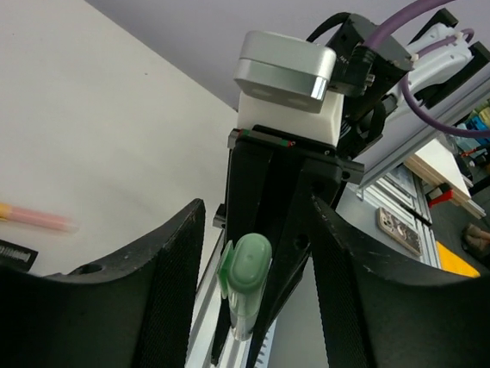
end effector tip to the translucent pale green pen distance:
0.035 m.
